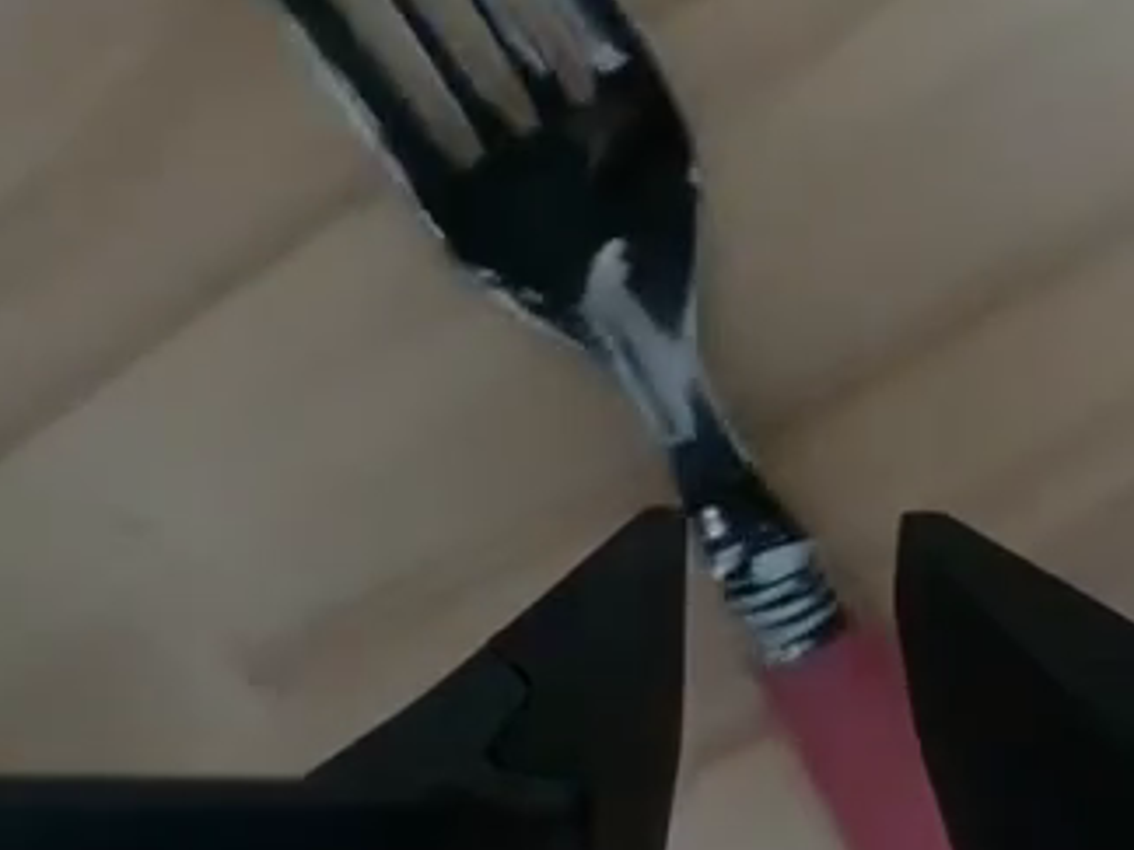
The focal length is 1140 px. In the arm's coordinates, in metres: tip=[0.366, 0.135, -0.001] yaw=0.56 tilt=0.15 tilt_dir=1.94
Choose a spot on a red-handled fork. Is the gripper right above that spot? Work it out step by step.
Red-handled fork: pixel (666, 400)
Where the gripper would land: (803, 556)
Gap right in the image ≈ -0.014 m
Gap up in the image ≈ 0.016 m
Image right, in the arm's axes = (cos(yaw), sin(yaw)) = (cos(0.56), sin(0.56)) = (0.847, 0.531)
Image up, in the arm's axes = (-sin(yaw), cos(yaw)) = (-0.531, 0.847)
Move = gap right · image right + gap up · image up = -0.014 · (0.847, 0.531) + 0.016 · (-0.531, 0.847) = (-0.020, 0.006) m
Target = tip + move = (0.366, 0.135) + (-0.020, 0.006) = (0.346, 0.141) m
Distance to move = √((-0.020)² + 0.006²) = 0.021 m
Lined up (within 0.02 m)? 0.021 ≥ 0.02, so no
